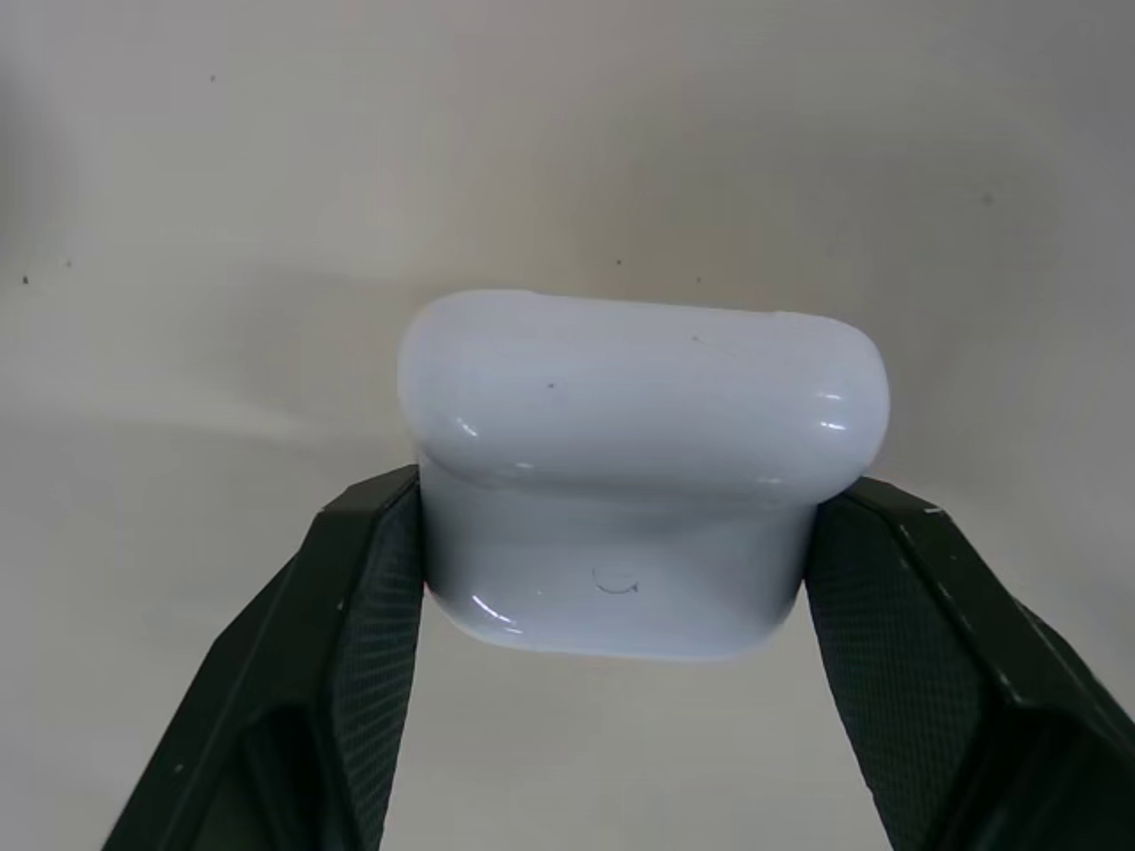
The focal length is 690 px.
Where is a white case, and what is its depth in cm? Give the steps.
Pixel: (639, 468)
Endpoints: (420, 462), (835, 496)
Apparent size = √((835 - 420)² + (496 - 462)²) = 416 px
True size ≈ 5.0 cm
Distance from the camera = focal length · true size / apparent size = 690 · 5.0 / 416 = 8.3 cm
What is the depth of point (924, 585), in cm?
6.6
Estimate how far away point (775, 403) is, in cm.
7.3
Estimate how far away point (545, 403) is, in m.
0.074
